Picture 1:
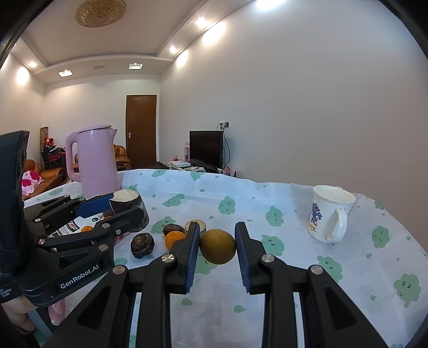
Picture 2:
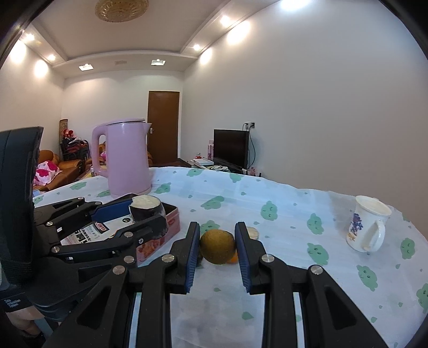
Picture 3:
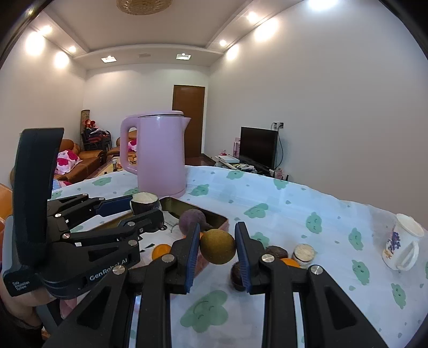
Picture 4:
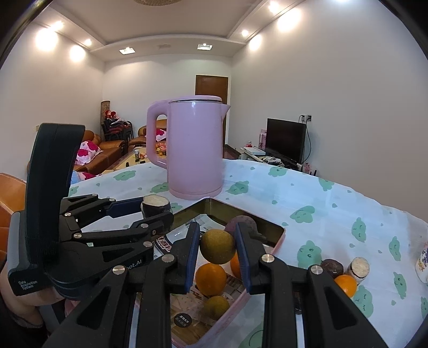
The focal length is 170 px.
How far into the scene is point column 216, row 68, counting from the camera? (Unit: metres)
3.621 m
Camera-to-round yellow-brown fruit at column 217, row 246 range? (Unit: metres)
0.106 m
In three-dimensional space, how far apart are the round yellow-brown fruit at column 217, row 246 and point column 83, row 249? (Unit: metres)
0.094 m
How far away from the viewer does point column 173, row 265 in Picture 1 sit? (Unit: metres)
0.074 m
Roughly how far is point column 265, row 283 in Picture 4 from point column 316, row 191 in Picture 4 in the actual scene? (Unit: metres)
0.351 m
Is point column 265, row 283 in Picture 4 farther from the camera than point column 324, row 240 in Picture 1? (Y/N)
N
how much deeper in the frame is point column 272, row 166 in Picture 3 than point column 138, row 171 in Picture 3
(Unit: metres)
1.346 m
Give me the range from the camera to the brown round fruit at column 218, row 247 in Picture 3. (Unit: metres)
0.106 m
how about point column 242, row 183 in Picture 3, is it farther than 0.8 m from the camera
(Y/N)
N
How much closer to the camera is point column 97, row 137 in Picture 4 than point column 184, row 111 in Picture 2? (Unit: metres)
1.108 m
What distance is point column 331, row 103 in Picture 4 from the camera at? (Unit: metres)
1.156 m
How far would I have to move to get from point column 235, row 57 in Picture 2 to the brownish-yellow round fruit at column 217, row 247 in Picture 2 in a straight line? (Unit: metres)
2.645 m
